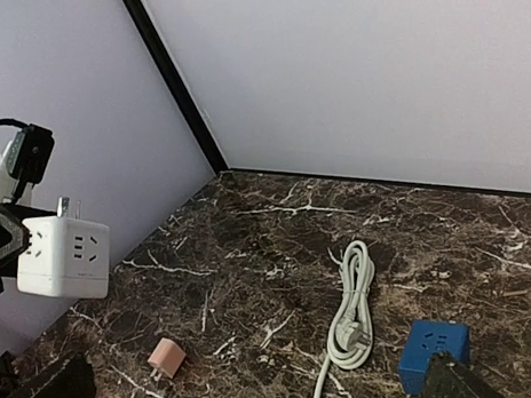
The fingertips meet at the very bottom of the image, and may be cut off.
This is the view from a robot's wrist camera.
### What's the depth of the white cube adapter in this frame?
246 mm, roughly.

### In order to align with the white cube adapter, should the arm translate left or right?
The white cube adapter? left.

